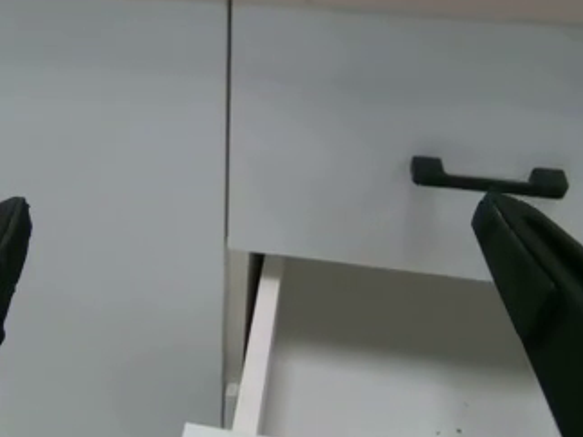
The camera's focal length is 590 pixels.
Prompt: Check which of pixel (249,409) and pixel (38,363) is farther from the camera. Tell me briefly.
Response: The farther one is pixel (38,363).

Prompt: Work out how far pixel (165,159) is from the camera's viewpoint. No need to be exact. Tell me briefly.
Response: I'd estimate 44 centimetres.

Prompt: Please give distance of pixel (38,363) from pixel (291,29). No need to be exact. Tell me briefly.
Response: Roughly 46 centimetres.

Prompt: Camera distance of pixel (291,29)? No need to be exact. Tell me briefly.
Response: Approximately 37 centimetres.

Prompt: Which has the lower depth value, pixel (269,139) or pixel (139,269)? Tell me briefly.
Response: Pixel (269,139), by the look of it.

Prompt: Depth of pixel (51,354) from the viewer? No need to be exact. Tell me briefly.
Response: Roughly 60 centimetres from the viewpoint.

